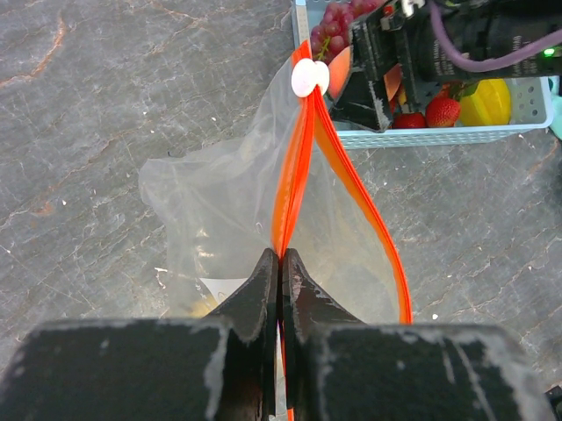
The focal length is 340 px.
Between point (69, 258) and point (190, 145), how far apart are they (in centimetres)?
18.0

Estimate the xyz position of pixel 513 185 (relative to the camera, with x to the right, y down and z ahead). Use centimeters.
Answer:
(31.6, -3.4, 47.3)

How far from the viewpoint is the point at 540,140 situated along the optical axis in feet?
1.61

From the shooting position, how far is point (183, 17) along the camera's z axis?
0.42 m

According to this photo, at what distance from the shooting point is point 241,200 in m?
0.42

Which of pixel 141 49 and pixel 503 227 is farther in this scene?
pixel 503 227

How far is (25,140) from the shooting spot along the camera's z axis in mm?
374

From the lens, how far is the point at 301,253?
41.6cm

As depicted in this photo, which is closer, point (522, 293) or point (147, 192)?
point (147, 192)

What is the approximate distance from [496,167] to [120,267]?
1.638 ft

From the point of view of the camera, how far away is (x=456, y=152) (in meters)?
0.46

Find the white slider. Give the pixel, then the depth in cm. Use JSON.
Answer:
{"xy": [308, 77], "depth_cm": 14.5}

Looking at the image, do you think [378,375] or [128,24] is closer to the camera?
[378,375]

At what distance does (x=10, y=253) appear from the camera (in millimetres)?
357

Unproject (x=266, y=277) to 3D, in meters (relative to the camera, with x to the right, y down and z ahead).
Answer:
(-0.006, 0.021, 0.107)

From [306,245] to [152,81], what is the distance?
0.887ft

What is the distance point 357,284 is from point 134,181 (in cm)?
29.1

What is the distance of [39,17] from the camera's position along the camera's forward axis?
1.290ft
